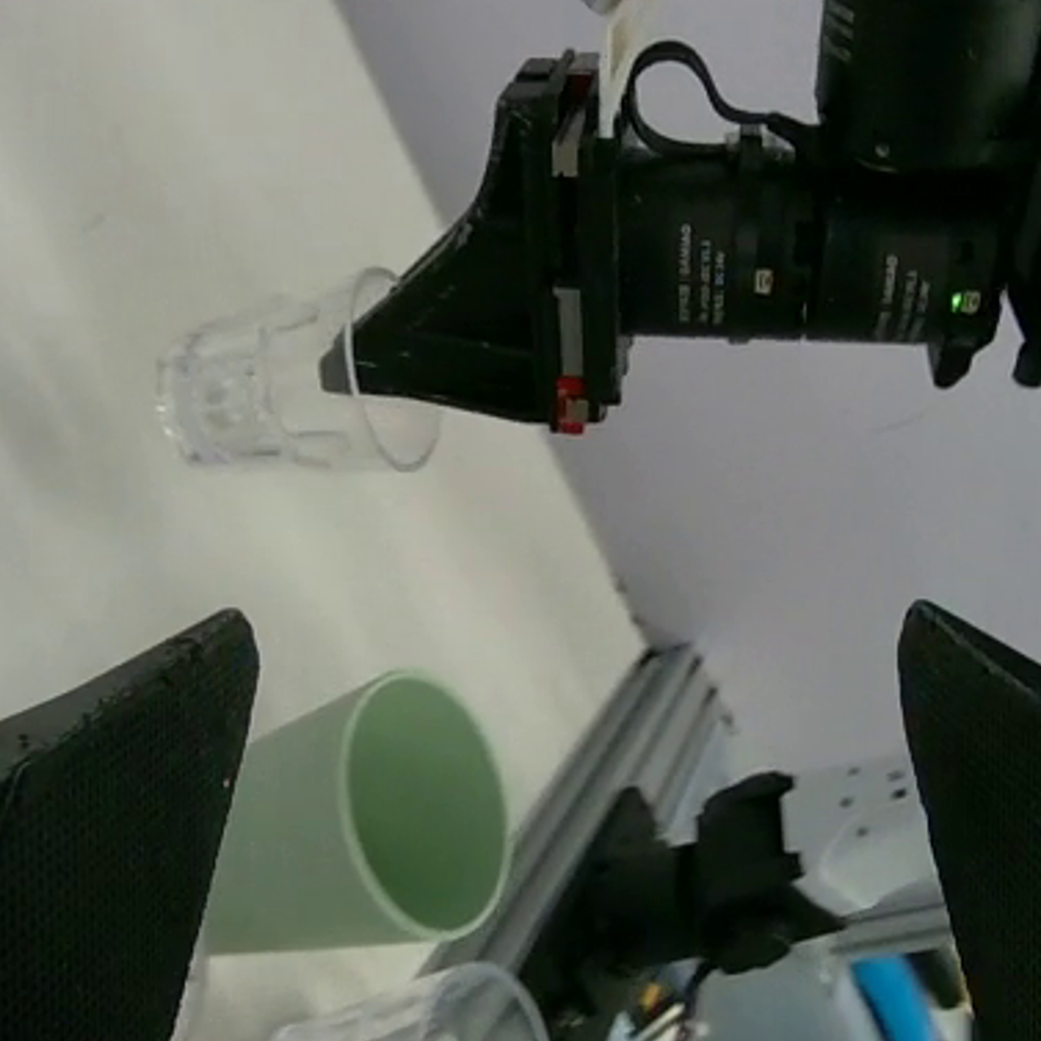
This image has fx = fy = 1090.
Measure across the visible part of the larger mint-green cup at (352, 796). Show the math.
Real size ≈ 7.6 cm
Endpoints: (347, 697), (361, 945)
Size in the image = √((361 - 347)² + (945 - 697)²) = 248 px
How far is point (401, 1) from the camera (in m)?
0.834
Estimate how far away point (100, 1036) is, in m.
0.105
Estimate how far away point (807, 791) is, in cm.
56.5
